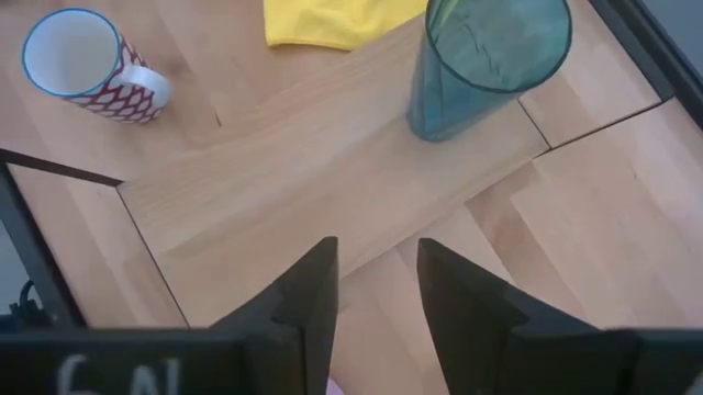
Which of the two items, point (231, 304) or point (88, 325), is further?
point (88, 325)

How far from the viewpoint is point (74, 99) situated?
311mm

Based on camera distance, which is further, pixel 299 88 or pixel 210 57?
pixel 210 57

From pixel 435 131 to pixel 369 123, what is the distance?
0.240ft

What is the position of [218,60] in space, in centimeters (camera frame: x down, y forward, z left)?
(-16.4, 42.1, 15.9)

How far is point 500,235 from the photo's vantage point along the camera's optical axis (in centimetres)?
39.6

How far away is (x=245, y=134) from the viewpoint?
364 millimetres

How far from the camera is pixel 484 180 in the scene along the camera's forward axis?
0.361 meters

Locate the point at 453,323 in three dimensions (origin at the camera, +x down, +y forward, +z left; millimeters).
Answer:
(29, 83, -24)

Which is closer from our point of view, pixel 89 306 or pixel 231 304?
pixel 231 304

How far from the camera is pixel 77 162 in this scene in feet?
1.322

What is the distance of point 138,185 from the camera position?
354 mm

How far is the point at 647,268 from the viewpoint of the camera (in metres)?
0.395

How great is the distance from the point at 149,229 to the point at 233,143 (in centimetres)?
11.8

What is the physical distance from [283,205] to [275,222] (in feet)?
0.060

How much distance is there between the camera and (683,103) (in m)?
0.421

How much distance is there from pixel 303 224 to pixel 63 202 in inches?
11.18
